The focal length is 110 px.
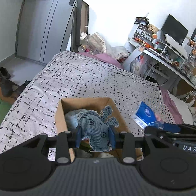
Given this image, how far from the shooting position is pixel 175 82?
1.33 metres

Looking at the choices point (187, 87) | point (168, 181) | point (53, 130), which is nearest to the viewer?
point (168, 181)

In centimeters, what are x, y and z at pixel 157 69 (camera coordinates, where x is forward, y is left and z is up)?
(112.3, -67.4, 33.1)

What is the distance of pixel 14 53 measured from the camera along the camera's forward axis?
3.883 feet

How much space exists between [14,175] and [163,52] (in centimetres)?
126.9

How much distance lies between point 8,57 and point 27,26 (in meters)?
0.48

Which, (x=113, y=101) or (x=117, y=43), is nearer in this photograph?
(x=113, y=101)

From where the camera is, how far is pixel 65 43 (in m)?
1.16

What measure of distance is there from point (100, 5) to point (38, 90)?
1.09 m

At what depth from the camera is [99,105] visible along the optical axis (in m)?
0.35

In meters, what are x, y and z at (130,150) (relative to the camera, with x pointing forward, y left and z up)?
(0.069, -0.023, -0.036)

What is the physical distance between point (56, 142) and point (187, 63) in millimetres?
1577

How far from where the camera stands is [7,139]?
0.21 m

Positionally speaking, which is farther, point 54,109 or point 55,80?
point 55,80

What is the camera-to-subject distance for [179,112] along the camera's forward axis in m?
0.62

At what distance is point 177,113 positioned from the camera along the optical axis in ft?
2.05

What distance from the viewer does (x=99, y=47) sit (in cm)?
90.0

